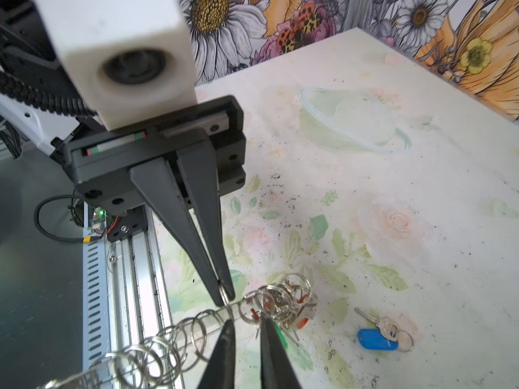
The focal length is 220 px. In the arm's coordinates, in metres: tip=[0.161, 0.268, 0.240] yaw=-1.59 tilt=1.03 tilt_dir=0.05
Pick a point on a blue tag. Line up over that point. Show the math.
Blue tag: pixel (377, 338)
Spot straight below the gripper: (266, 345)
Offset right in the picture ≈ 0.140 m
Offset up in the picture ≈ 0.005 m
Picture right, in the arm's axes = (cos(yaw), sin(yaw)) = (cos(-1.59), sin(-1.59)) = (-0.019, -1.000)
Picture up, in the arm's axes = (-sin(yaw), cos(yaw)) = (1.000, -0.019)
Move = offset right × picture right + offset up × picture up = 0.140 × (-0.019, -1.000) + 0.005 × (1.000, -0.019) = (0.002, -0.140) m
Goal = tip + move = (0.161, 0.268) + (0.002, -0.140) = (0.163, 0.128) m
Length of the move = √(0.002² + (-0.140)²) = 0.140 m
Lined up before moving (within 0.02 m)? 0.140 ≥ 0.02, so no
